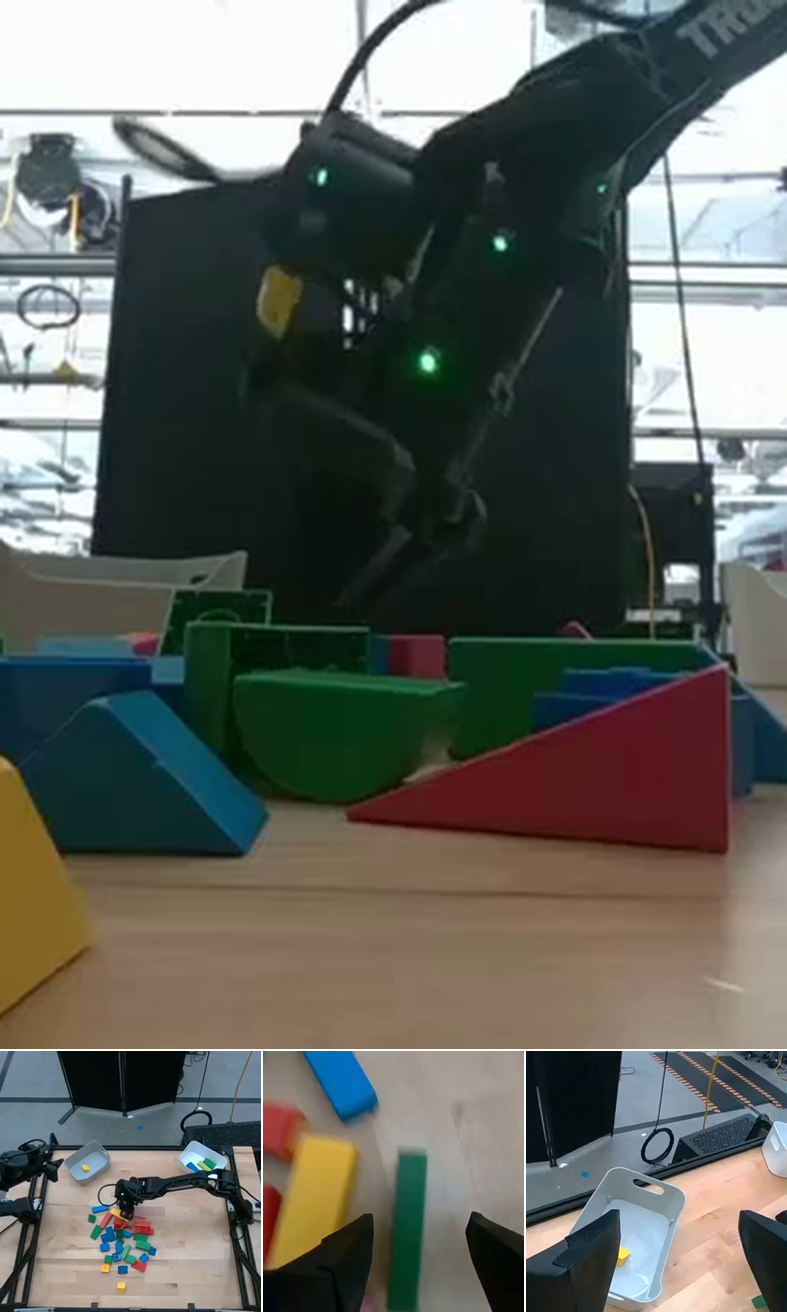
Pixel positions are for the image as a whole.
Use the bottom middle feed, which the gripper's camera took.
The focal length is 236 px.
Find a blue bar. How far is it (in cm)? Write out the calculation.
Pixel: (341, 1084)
Opposite edges: (323, 1089), (361, 1068)
Apparent span = √((361 − 323)² + (1089 − 1068)²) = 43 px
Physical span ≈ 2.4 cm
Distance from the camera = focal length × physical span / apparent span = 236 × 2.4 / 43 = 13.2 cm
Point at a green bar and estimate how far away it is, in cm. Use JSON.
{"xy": [408, 1225], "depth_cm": 12.3}
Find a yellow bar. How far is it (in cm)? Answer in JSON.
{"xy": [316, 1196], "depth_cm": 12.1}
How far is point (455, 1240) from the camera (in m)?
0.132
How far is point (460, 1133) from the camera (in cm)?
14.1
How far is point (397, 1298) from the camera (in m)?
0.120
